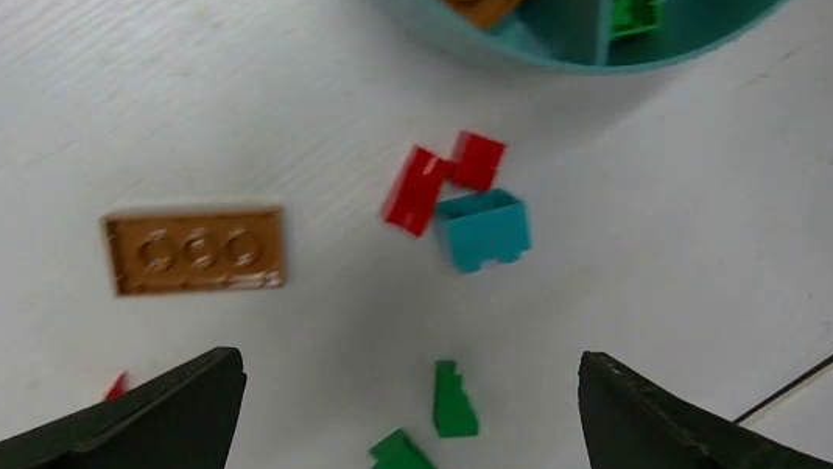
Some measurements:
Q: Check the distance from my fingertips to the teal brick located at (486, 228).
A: 96 mm
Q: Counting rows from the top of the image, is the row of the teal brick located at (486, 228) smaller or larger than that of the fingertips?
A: smaller
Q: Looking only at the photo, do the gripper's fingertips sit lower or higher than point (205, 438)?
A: higher
